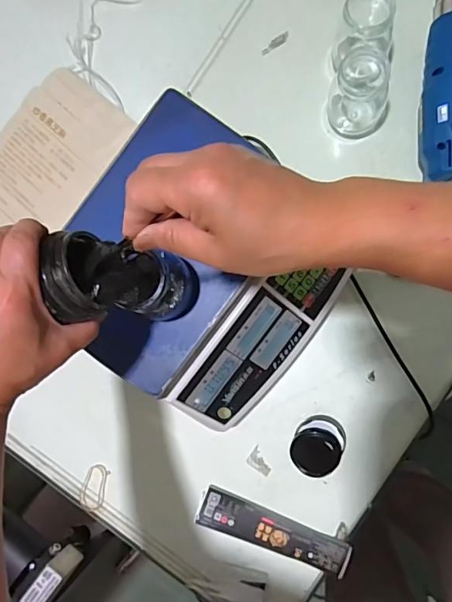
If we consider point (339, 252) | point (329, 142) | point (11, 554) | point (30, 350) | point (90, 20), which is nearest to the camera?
point (339, 252)

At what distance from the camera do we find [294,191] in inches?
8.73

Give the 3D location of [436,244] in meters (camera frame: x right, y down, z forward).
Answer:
(0.098, -0.026, 0.204)

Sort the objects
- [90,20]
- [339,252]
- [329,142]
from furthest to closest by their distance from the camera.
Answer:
[90,20] > [329,142] > [339,252]

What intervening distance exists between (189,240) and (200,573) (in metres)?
0.480

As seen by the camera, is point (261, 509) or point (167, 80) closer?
point (261, 509)

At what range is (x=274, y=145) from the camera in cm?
57.9

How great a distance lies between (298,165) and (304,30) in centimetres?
17.4

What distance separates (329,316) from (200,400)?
7.51 inches

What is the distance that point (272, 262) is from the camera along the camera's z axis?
232mm

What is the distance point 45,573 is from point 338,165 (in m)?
0.581

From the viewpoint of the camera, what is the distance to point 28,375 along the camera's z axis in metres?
0.302

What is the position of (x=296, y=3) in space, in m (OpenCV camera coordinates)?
(0.092, -0.385, 0.586)

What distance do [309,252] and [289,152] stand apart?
38.8 centimetres

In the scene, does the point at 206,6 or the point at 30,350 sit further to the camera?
the point at 206,6

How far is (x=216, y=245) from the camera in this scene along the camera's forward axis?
0.759ft

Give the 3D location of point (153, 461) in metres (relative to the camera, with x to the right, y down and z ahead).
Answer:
(-0.091, 0.205, 0.567)

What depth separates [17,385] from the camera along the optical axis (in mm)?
298

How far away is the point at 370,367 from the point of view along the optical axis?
0.538 m

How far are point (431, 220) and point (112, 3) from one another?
61.5 centimetres

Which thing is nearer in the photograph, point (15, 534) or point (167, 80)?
point (15, 534)

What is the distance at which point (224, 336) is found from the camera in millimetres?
468

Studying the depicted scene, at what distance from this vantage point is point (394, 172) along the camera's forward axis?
55.2 centimetres
